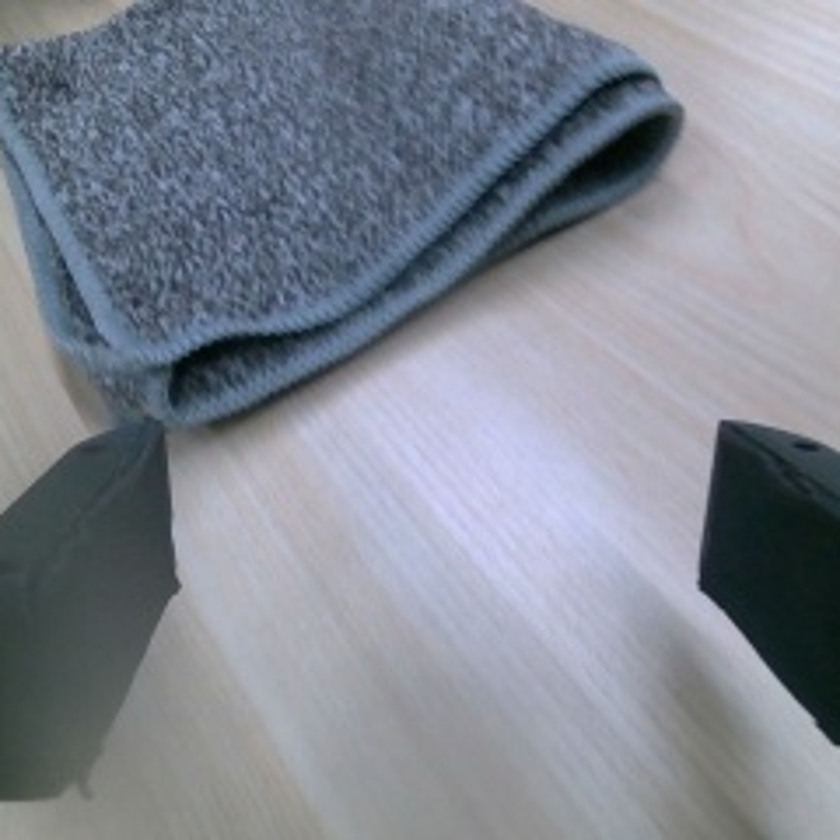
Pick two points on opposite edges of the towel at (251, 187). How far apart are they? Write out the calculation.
Real size ≈ 14.1 cm
Edge pixels: (28, 258), (642, 63)
Size in the image = √((642 - 28)² + (258 - 63)²) = 644 px
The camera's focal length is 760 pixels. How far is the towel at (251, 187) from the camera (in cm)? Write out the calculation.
Distance from the camera = focal length × real size / size in the image = 760 × 14.1 / 644 = 16.6 cm
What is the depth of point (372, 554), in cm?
13.6
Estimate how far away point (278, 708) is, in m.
0.12
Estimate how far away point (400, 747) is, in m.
0.12
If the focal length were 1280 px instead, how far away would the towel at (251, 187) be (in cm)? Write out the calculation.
Distance from the camera = focal length × real size / size in the image = 1280 × 14.1 / 644 = 28.0 cm
